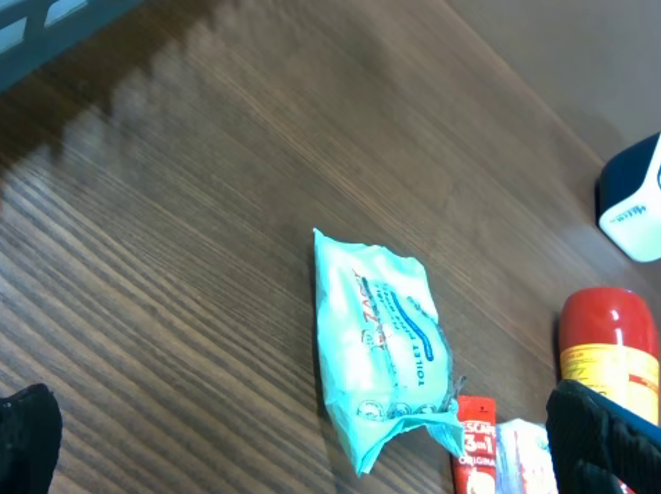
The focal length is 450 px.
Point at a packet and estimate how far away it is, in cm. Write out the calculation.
Location: (385, 354)
Edge pixels: (320, 354), (443, 335)
Size in the image = √((443 - 320)² + (354 - 335)²) = 124 px
True size ≈ 6.2 cm
Distance from the camera = focal length · true size / size in the image = 450 · 6.2 / 124 = 22.5 cm
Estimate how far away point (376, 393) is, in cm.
20.0
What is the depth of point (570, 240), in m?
0.444
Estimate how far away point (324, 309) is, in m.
0.222
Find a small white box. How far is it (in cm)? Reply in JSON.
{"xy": [653, 187], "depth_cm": 46.0}
